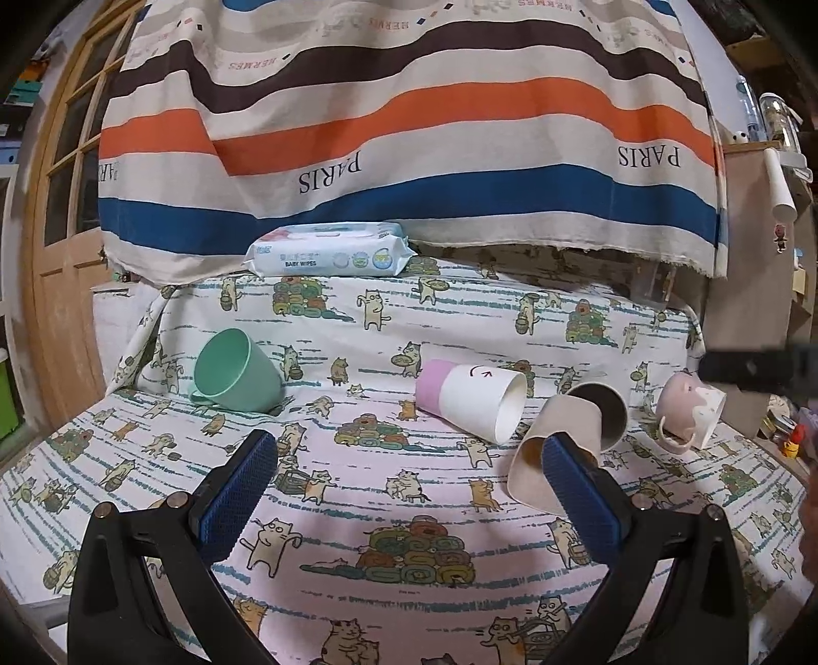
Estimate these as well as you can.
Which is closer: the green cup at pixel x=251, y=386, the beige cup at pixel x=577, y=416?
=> beige cup
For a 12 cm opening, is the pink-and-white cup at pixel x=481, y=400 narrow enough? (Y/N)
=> Y
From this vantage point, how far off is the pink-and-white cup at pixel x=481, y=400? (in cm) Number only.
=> 29.0
